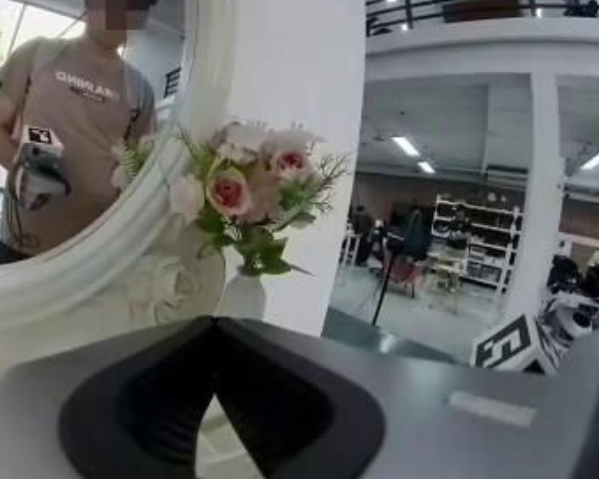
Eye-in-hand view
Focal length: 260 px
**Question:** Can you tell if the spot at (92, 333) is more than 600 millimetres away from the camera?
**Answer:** No

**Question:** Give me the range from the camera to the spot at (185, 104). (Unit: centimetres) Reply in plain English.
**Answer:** Along the camera's viewing axis, the spot at (185, 104) is 27.2 centimetres out.

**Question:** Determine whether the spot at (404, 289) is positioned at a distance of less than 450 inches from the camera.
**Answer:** Yes

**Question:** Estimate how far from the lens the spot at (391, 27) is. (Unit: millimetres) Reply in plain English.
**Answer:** The depth of the spot at (391, 27) is 2493 millimetres.

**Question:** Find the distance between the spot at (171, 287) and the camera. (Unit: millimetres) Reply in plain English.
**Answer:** From where the picture was taken, the spot at (171, 287) is about 298 millimetres away.

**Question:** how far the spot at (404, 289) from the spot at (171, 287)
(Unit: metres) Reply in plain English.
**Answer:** The spot at (404, 289) and the spot at (171, 287) sit about 5.018 metres from each other.

